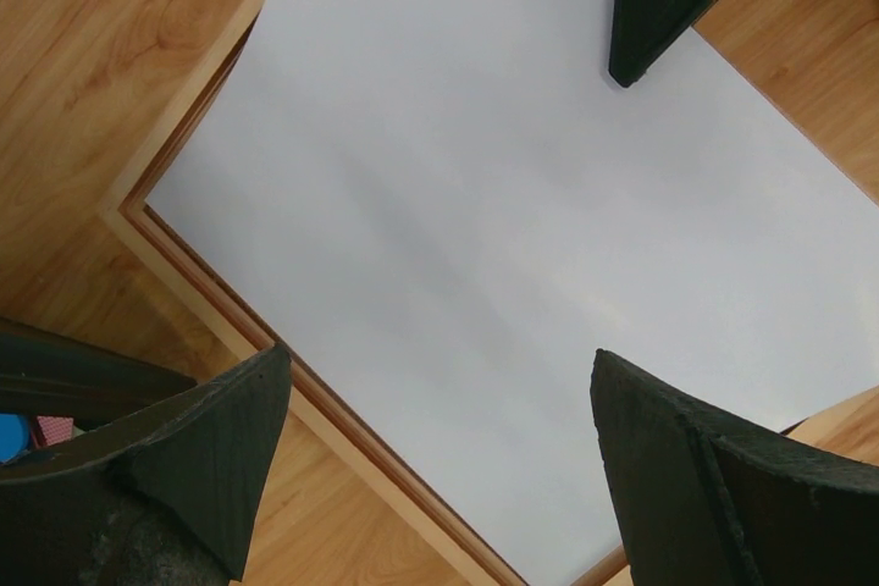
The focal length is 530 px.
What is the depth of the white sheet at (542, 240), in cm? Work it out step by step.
Real size ≈ 31.8 cm
Opposite edges: (365, 420), (722, 59)
Size in the image = √((722 − 365)² + (420 − 59)²) = 508 px
Distance from the camera = focal length × real size / size in the image = 530 × 31.8 / 508 = 33.2 cm
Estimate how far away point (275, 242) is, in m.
0.365
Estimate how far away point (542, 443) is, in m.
0.350
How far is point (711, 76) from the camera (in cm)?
30.3
